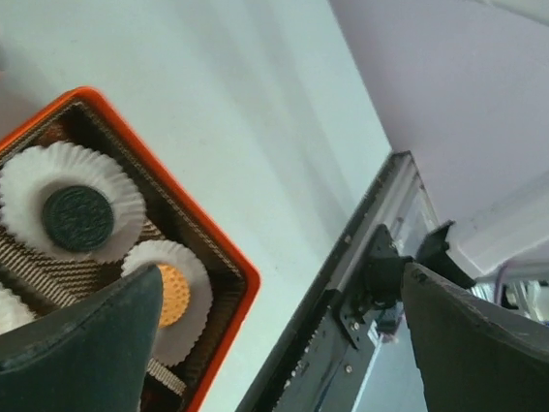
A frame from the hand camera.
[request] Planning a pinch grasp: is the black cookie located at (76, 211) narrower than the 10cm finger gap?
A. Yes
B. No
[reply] A. Yes
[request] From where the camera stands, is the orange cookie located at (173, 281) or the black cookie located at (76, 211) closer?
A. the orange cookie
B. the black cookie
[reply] B. the black cookie
